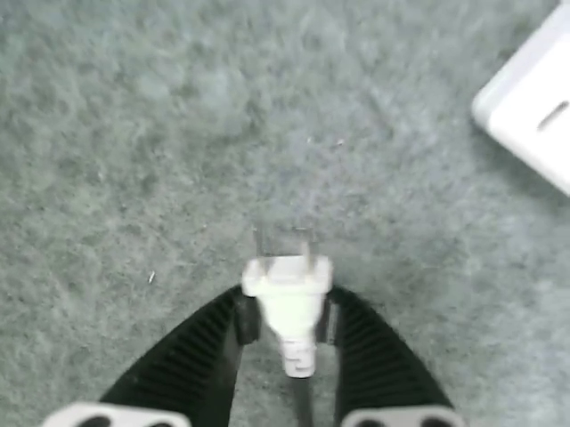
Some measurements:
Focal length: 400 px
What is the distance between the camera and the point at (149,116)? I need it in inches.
Approximately 4.3in.
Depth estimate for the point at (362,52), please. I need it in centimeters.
Estimated at 9.7cm.
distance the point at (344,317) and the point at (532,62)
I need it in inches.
About 2.8in, straight-line.
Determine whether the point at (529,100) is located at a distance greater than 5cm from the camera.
yep
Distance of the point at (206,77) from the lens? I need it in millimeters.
Depth: 104mm.
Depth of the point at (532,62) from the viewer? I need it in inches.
3.1in from the camera.
